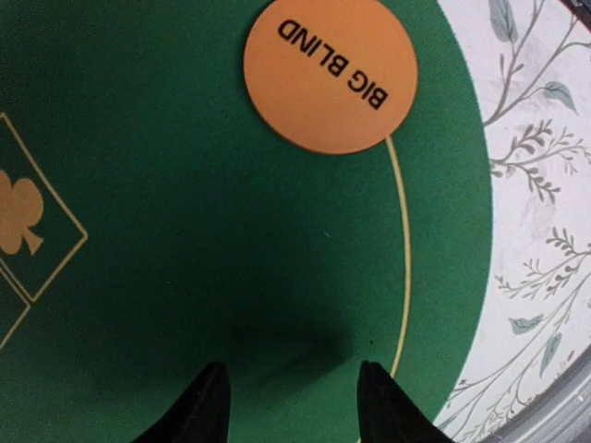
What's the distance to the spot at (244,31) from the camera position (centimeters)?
Looks like 7.6 cm.
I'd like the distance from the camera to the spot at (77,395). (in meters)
Estimated at 0.098 m.
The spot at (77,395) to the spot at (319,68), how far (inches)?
Around 6.1 in.
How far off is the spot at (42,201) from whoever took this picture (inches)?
Estimated at 3.1 in.
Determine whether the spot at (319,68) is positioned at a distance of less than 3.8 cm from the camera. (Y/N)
N
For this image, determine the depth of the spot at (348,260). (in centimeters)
About 9.5 cm.
